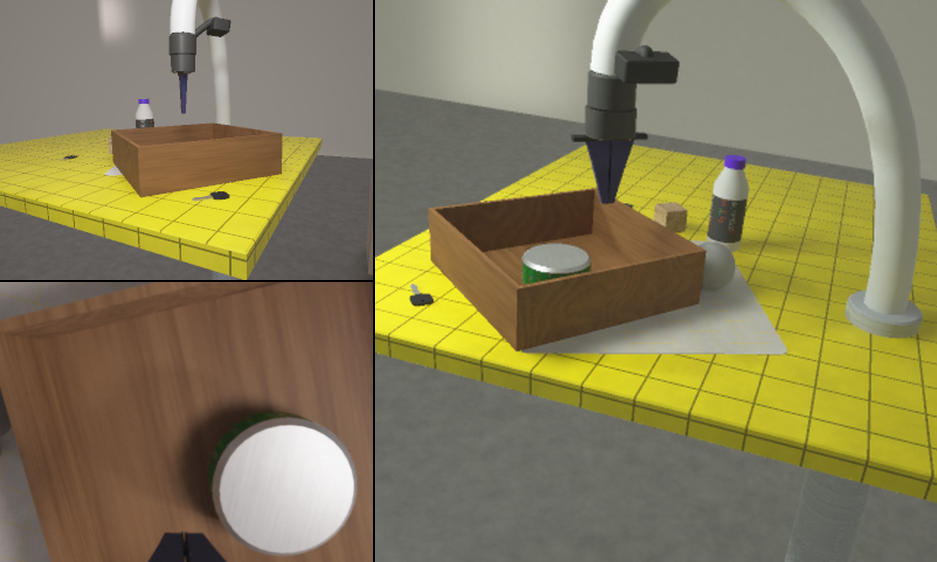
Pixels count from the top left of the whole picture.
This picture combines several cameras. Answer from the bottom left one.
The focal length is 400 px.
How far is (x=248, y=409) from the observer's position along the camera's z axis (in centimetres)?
26.3

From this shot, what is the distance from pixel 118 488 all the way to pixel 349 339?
0.18 meters

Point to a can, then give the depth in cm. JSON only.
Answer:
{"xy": [282, 483], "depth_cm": 23.5}

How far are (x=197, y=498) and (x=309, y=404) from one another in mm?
96

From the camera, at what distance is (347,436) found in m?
0.27

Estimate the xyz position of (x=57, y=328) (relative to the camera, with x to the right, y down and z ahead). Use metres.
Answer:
(-0.070, -0.051, 0.215)

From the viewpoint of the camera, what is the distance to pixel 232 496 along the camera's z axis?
23.5cm

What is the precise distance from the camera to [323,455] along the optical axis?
0.23m

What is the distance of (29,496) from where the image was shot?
27.2cm

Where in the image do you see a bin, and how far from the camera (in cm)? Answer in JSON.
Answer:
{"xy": [208, 365], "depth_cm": 25.8}

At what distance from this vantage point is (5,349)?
0.19 meters

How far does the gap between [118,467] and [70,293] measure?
117 mm

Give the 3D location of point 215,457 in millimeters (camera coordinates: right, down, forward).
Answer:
(18, 22, 248)

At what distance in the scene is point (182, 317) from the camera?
0.828 ft

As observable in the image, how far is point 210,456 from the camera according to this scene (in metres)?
0.27
